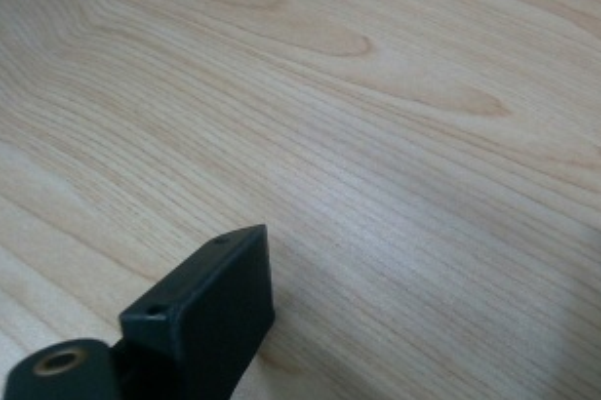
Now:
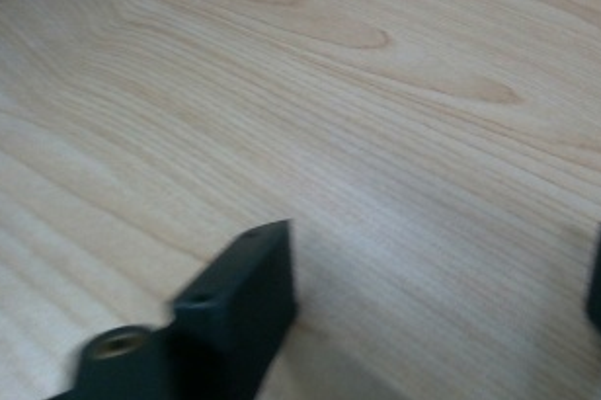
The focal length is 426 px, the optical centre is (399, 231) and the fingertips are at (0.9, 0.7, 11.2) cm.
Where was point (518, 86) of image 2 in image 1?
[505, 97]
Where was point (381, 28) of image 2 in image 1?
[363, 34]
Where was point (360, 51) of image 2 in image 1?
[340, 59]
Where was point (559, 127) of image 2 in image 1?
[548, 142]
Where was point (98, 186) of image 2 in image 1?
[60, 207]
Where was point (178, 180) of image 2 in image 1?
[145, 200]
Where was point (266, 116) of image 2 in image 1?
[240, 130]
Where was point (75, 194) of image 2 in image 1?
[35, 215]
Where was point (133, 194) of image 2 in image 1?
[97, 215]
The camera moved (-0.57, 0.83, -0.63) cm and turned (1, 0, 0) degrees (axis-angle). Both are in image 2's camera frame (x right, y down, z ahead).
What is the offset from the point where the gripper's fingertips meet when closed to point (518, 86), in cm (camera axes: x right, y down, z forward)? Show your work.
Same point in image 1: (505, 97)
Lens distortion: small
Without the rotation = (505, 97) rotated by (-1, 0, 0) degrees = (504, 105)
Disparity in y = 105 − 86 = 19 px
Pixels from centre = 105 − 231 = -126 px
Depth = (focal length × move down − pixels from centre × move ahead) / disparity = (426 × 0.83 − (-126) × (-0.63)) / 19 = (353.58 − 79.38) / 19 = 274.2 / 19 = 14.4 cm
Right of the camera = (x − centre x) × depth / focal length = (518 − 399) × 14.4 / 426 = 4.0 cm
Down from the camera = (y − centre y) × depth / focal length = (86 − 231) × 14.4 / 426 = -4.9 cm
Offset = (right, down, depth) − fingertips = (4.0, -4.9, 14.4) − (0.9, 0.7, 11.2) = (3.1, -5.6, 3.2) cm
Between the fingers? no
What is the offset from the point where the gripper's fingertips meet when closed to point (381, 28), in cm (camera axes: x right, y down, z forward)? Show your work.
Same point in image 1: (363, 34)
Lens distortion: small
Without the rotation = (363, 34) rotated by (-1, 0, 0) degrees = (363, 43)
Disparity in x = 363 − 381 = -18 px
Pixels from centre = 363 − 399 = -36 px
Depth = (focal length × move right − pixels from centre × move ahead) / disparity = (426 × (-0.57) − (-36) × (-0.63)) / (-18) = (-242.82 − 22.68) / (-18) = -265.5 / (-18) = 14.8 cm
Right of the camera = (x − centre x) × depth / focal length = (381 − 399) × 14.8 / 426 = -0.6 cm
Down from the camera = (y − centre y) × depth / focal length = (28 − 231) × 14.8 / 426 = -7.1 cm
Offset = (right, down, depth) − fingertips = (-0.6, -7.1, 14.8) − (0.9, 0.7, 11.2) = (-1.5, -7.8, 3.6) cm
Between the fingers? no
